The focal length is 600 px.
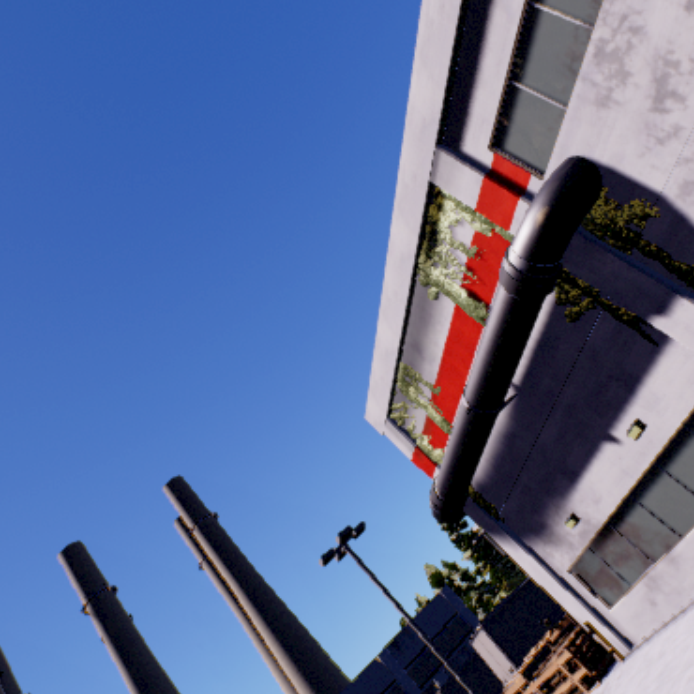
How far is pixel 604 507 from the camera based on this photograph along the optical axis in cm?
1532

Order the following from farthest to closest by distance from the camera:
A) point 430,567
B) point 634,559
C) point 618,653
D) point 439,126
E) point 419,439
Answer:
point 430,567 → point 419,439 → point 618,653 → point 634,559 → point 439,126

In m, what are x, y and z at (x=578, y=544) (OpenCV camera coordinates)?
(6.62, 5.48, 16.94)

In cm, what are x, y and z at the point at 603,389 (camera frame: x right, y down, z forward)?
(591, 91, 1341)

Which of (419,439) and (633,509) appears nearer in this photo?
(633,509)

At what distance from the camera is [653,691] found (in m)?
11.3

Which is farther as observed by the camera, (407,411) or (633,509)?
(407,411)

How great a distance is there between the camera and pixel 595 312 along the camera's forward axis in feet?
41.0

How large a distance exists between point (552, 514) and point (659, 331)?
7628mm

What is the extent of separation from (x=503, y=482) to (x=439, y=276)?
6.89m

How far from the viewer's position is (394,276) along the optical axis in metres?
17.1

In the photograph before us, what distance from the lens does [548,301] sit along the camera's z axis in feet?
43.9

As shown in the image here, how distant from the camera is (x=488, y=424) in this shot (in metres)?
15.9

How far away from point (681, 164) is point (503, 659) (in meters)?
26.4

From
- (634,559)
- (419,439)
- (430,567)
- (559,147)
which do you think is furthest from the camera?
(430,567)

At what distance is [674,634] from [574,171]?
1012 cm

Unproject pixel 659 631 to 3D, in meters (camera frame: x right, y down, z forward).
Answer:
(8.22, 7.30, 15.71)

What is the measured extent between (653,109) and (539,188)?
2900mm

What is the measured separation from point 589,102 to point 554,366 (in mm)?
6349

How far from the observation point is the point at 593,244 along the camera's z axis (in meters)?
11.5

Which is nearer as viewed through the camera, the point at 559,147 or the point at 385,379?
the point at 559,147

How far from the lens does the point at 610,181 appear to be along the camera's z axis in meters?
10.7

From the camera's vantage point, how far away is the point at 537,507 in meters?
17.6
